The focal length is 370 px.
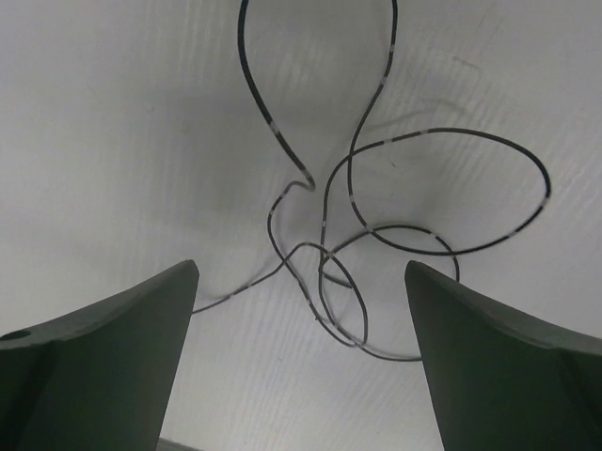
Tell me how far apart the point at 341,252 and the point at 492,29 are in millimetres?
106

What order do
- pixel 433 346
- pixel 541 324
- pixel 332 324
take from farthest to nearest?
pixel 332 324, pixel 433 346, pixel 541 324

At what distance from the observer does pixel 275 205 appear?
16.7cm

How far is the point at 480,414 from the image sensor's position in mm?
88

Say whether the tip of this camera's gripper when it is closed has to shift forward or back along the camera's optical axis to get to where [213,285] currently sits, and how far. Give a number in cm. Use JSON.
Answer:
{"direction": "forward", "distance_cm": 3.8}

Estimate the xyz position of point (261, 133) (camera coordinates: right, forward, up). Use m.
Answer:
(-0.018, 0.154, 0.040)

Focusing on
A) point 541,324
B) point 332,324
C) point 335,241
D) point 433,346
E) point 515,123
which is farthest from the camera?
point 332,324

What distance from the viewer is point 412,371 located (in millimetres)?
201

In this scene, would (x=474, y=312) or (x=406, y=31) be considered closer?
(x=474, y=312)

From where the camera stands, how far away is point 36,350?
0.060 meters

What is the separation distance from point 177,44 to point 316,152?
0.069 m

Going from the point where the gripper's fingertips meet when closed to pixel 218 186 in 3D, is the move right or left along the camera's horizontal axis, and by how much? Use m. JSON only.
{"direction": "left", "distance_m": 0.037}

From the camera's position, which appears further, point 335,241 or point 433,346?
point 335,241

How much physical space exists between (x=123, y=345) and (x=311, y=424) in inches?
6.81

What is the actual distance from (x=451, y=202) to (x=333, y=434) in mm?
164

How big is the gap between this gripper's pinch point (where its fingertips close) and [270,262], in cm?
3.4

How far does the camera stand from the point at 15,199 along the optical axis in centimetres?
17.4

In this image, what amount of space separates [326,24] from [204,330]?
0.523ft

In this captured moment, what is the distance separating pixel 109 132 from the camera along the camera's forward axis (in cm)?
15.8

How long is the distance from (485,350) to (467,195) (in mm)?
88

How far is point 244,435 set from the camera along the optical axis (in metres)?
0.236

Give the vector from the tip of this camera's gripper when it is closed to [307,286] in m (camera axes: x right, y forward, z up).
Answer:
(0.003, 0.034, -0.011)

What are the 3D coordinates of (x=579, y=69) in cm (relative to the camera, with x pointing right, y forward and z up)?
(10.1, 13.4, 5.9)

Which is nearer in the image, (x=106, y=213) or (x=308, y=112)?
(x=308, y=112)

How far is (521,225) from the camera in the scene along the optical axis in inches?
6.34

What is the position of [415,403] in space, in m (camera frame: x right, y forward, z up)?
(0.064, 0.212, -0.102)

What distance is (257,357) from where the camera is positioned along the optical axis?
20.6 centimetres
